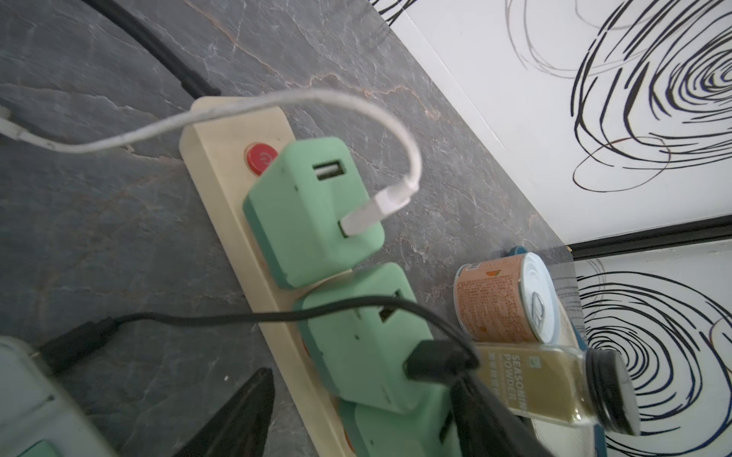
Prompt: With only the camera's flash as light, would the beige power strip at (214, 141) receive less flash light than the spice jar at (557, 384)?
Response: No

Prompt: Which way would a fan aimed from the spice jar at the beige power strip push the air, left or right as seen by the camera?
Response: Left

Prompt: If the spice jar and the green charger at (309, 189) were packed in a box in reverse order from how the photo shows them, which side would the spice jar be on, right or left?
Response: Left

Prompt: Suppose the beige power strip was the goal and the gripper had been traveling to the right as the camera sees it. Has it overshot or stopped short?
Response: Overshot

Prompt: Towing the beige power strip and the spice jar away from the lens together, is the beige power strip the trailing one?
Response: Yes

